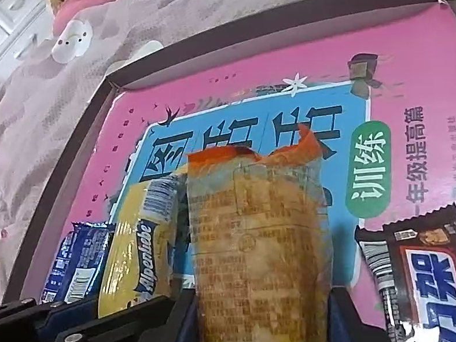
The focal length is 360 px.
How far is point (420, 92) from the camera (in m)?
0.16
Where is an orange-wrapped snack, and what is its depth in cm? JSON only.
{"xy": [259, 222], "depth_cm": 9.9}
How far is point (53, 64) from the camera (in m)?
0.48
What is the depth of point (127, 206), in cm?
16.7
